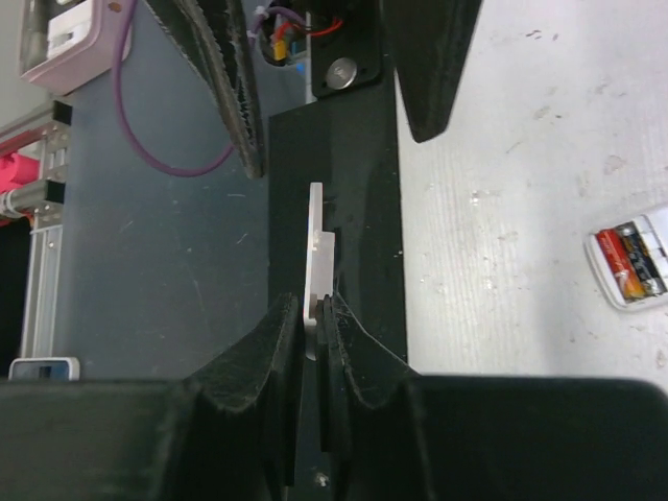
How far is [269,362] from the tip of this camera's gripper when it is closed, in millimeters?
61

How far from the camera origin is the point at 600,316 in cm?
28.7

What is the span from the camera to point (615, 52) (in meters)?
0.30

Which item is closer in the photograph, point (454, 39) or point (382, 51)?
point (454, 39)

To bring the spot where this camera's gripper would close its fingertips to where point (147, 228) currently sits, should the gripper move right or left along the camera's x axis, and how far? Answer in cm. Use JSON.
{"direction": "left", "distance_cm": 21.2}

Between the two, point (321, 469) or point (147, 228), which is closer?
point (321, 469)

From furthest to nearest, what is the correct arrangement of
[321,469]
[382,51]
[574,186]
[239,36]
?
[382,51] > [321,469] > [574,186] > [239,36]

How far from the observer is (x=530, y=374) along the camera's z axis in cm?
30.2

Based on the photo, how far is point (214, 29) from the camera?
0.320 ft

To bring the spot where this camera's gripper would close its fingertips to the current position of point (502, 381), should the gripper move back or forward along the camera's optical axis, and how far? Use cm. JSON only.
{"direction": "back", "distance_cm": 11.4}

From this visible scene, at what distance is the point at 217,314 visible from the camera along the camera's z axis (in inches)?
17.73

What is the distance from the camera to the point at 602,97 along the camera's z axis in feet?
1.00

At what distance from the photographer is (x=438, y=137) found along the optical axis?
14.12 inches

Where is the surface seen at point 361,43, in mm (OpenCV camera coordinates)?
(24, -183, 400)

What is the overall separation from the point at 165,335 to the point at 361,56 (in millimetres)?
346

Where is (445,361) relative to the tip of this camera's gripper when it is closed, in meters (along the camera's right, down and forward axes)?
(0.089, 0.063, 0.182)

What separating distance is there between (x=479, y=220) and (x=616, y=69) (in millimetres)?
131

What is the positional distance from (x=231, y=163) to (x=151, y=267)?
0.16 metres

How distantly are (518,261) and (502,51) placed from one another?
159 mm

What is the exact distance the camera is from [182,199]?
1.651ft

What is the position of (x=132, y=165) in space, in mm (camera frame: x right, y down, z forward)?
(-256, -108, 563)

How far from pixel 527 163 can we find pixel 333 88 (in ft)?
0.60

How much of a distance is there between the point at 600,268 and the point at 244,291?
0.29m

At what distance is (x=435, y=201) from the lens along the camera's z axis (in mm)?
353

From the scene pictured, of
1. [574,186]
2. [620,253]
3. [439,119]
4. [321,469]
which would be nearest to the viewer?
[439,119]

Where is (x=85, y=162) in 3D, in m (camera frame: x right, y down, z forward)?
(-0.351, -0.124, 0.623)

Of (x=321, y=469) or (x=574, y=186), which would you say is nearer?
(x=574, y=186)
